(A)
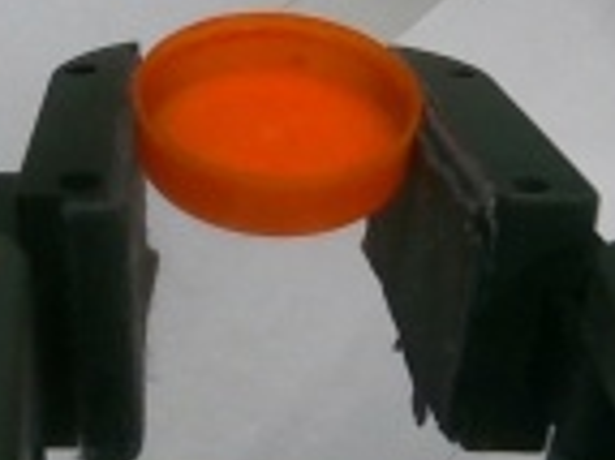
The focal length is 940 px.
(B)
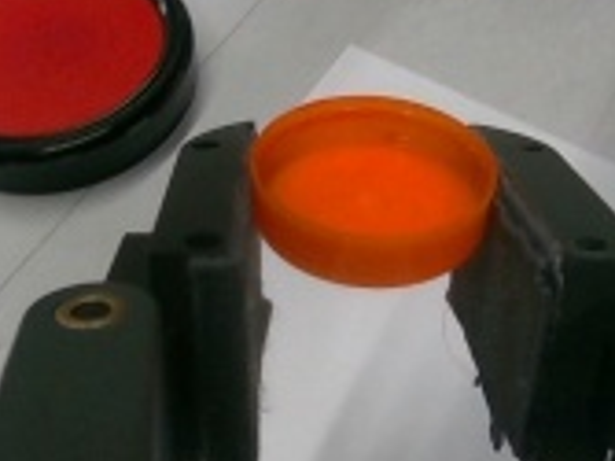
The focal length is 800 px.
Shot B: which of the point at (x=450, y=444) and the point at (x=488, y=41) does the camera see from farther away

The point at (x=488, y=41)

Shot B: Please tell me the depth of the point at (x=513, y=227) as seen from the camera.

3.5 inches

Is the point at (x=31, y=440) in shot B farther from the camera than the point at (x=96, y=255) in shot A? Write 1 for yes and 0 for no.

0

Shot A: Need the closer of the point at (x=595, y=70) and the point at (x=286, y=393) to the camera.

The point at (x=286, y=393)

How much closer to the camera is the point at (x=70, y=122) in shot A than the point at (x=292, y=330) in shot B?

2.6 inches

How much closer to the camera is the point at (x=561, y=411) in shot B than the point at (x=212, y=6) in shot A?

5.4 inches

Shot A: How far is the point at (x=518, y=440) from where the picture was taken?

3.8 inches

